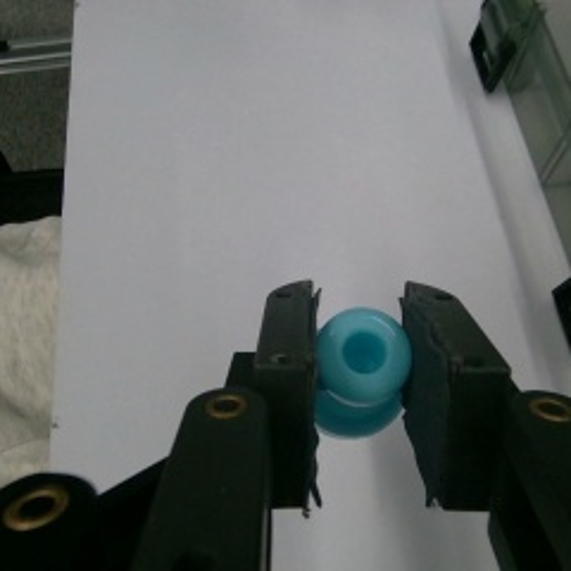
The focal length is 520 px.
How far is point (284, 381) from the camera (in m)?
0.073
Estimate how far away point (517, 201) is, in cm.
20.2
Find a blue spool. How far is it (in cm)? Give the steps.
Pixel: (358, 367)
Opposite edges: (360, 437), (365, 309)
Size in pixels = sqrt((365 - 360)^2 + (437 - 309)^2) = 128 px
Physical size: about 2.3 cm
Distance = focal length * physical size / size in pixels = 520 * 2.3 / 128 = 9.3 cm
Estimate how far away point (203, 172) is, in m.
0.214
